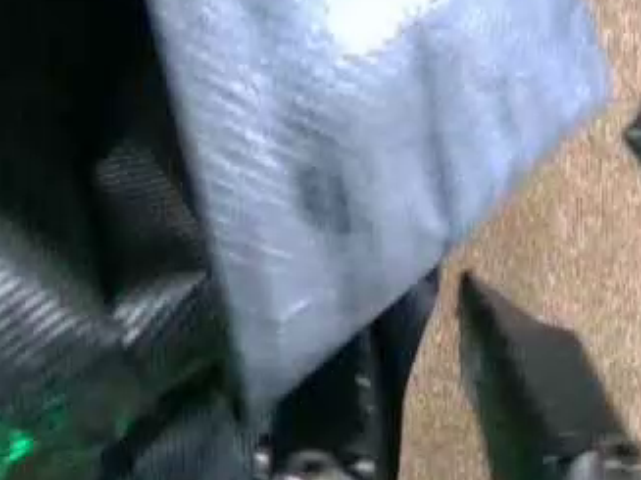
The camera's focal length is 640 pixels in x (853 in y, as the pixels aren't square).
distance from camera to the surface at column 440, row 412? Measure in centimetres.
34.9cm
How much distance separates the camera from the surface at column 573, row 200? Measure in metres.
0.393m
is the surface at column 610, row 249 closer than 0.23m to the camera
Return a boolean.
false
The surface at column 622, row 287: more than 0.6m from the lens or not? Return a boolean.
false
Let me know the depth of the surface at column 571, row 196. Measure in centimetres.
39.3cm
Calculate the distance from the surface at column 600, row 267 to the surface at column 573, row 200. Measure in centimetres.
3.7cm
